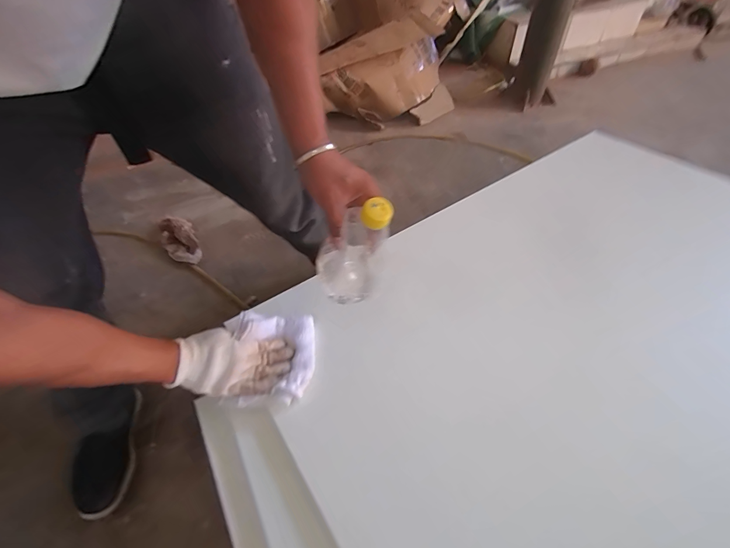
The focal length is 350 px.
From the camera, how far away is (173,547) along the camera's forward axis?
24.24 inches

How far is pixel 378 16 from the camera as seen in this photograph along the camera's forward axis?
1776mm

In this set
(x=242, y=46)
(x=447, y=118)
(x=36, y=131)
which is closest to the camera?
(x=36, y=131)

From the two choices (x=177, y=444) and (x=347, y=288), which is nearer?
(x=347, y=288)

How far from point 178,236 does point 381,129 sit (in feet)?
3.269

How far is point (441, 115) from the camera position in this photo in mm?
1646

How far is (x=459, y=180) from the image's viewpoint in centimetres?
135.2

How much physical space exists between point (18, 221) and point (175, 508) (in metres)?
0.558

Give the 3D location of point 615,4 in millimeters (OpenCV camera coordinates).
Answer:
(1407, -1512, 1971)

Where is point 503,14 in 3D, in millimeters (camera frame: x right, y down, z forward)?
(754, -1413, 1913)

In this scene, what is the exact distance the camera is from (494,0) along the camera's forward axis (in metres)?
1.950

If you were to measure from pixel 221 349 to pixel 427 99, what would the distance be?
1548mm

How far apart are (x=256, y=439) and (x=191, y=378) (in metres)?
0.135

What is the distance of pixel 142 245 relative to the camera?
116.2cm

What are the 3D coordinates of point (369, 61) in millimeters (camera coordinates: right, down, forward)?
(23, -966, 1595)

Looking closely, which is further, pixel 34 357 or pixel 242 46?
pixel 242 46

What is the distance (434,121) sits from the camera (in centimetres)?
164.3

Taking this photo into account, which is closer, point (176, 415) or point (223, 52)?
point (223, 52)

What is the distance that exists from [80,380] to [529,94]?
6.380ft

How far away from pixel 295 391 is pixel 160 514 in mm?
392

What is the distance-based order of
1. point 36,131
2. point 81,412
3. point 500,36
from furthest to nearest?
point 500,36 → point 81,412 → point 36,131

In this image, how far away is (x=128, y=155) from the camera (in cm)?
49.0

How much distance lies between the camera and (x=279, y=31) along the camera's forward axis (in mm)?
378
